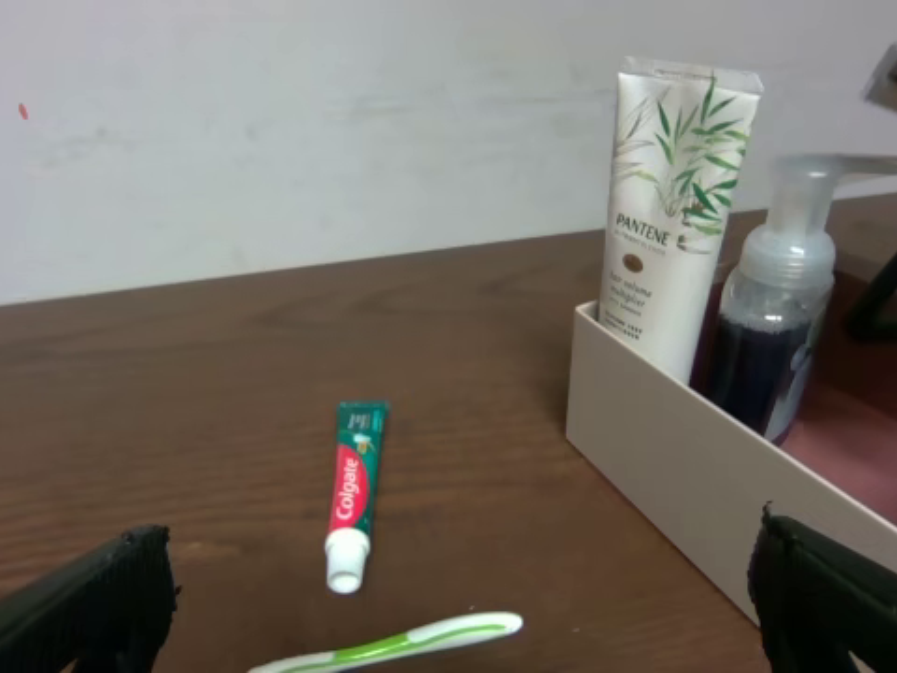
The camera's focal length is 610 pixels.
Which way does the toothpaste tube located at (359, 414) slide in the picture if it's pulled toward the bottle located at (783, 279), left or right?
right
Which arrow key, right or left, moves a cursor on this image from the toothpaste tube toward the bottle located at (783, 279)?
right
